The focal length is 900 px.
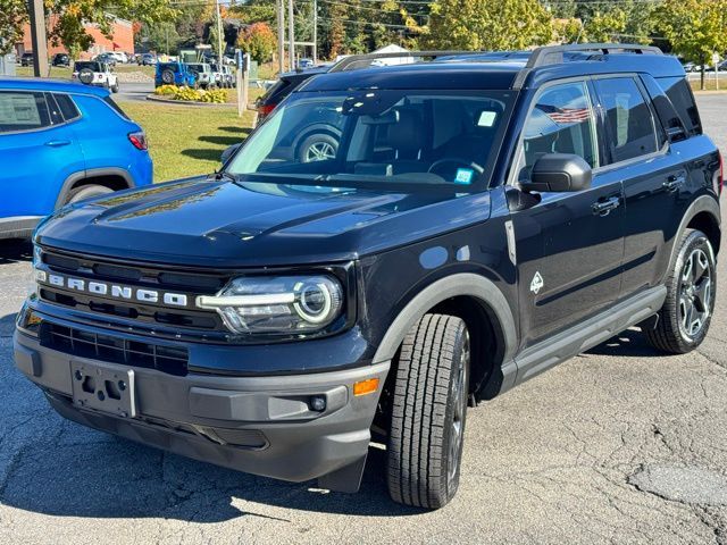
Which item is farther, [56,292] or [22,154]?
[22,154]

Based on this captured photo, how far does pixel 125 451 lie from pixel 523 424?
2035mm

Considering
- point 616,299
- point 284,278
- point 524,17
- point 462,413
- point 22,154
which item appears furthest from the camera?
point 524,17

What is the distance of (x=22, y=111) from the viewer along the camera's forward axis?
27.2 ft

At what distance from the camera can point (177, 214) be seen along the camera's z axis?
373cm

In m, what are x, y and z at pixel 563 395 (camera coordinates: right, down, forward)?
(1.15, 0.71, 5.18)

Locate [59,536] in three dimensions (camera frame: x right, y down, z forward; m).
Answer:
(-1.21, 1.05, 3.58)

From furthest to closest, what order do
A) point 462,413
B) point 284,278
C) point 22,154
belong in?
point 22,154 → point 462,413 → point 284,278

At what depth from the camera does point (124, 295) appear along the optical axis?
3.39 meters

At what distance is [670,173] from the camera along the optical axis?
5340mm

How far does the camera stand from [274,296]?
10.4 feet

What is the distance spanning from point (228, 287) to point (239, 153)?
6.38 feet

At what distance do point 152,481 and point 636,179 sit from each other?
3000 mm

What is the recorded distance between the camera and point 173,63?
55.0 m

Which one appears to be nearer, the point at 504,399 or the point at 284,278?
the point at 284,278

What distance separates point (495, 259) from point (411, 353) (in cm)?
64

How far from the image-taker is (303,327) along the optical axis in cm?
321

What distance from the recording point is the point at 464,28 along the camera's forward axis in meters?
39.6

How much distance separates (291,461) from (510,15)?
133ft

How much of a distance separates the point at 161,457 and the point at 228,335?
1.40m

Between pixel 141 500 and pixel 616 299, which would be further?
pixel 616 299

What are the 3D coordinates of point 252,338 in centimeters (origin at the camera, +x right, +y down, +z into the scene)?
(-40, 24, 322)

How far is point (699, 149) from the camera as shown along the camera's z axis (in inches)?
229
